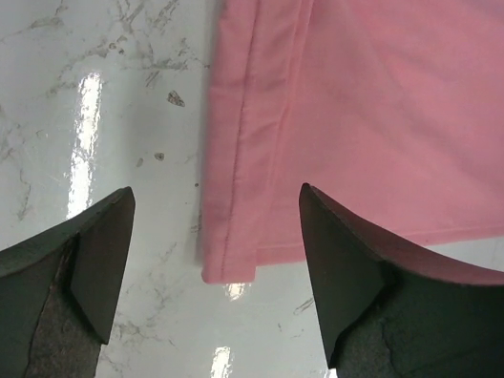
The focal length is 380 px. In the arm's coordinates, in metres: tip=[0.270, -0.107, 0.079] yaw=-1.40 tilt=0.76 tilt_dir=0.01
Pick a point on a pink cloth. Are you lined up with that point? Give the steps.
Pink cloth: pixel (365, 84)
Where the gripper would land if lowered vertically: (198, 166)
Gap right in the picture ≈ 0.101 m
Gap up in the picture ≈ 0.048 m
Picture right, in the arm's axes = (cos(yaw), sin(yaw)) = (cos(-1.40), sin(-1.40)) = (0.170, -0.985)
Picture up, in the arm's axes = (-sin(yaw), cos(yaw)) = (0.985, 0.170)
Move = gap right · picture right + gap up · picture up = 0.101 · (0.170, -0.985) + 0.048 · (0.985, 0.170) = (0.064, -0.091) m
New position = tip + move = (0.270, -0.107) + (0.064, -0.091) = (0.334, -0.198) m
Length of the move = √(0.064² + (-0.091)²) = 0.111 m
Lined up (within 0.02 m)? 0.111 ≥ 0.02, so no
